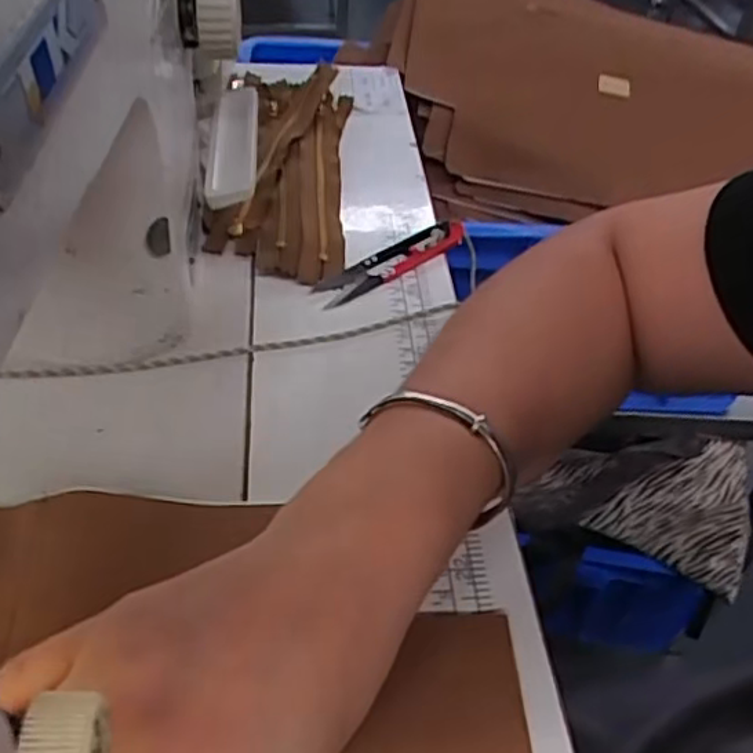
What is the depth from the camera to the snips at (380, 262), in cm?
46.1
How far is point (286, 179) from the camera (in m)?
0.508
